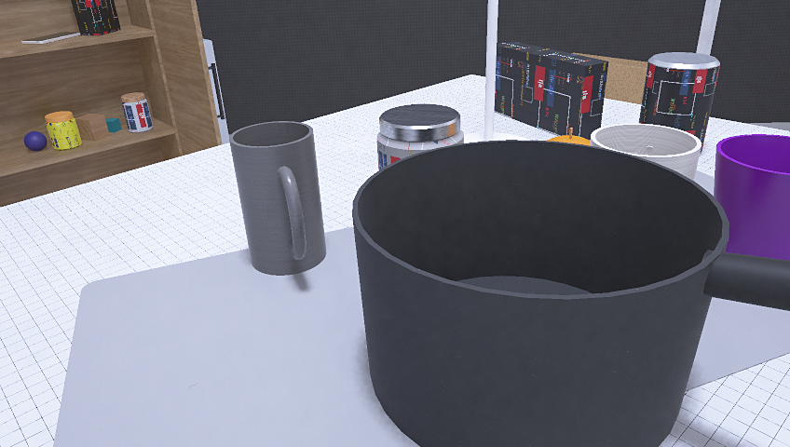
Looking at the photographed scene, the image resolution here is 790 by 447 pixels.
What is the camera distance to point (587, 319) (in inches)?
9.64

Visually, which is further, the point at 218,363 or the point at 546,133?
the point at 546,133

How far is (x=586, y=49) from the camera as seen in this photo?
3348 mm

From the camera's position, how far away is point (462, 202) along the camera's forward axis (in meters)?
0.43

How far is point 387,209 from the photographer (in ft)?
1.27

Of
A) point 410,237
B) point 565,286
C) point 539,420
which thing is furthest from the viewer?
point 565,286

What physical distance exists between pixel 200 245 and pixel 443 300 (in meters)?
0.34

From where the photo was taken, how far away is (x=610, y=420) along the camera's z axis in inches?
10.90

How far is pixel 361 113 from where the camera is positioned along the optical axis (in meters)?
0.90

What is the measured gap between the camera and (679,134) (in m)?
0.44

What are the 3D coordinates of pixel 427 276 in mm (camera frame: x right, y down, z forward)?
(14, 23, 260)

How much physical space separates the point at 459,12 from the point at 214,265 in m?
3.10

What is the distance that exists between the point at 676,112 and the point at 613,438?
1.570 ft

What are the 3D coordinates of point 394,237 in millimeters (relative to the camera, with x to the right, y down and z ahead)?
(0, 10, 402)

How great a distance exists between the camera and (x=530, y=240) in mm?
445

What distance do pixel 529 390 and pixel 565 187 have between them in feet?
0.63

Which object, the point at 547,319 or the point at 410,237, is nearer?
the point at 547,319
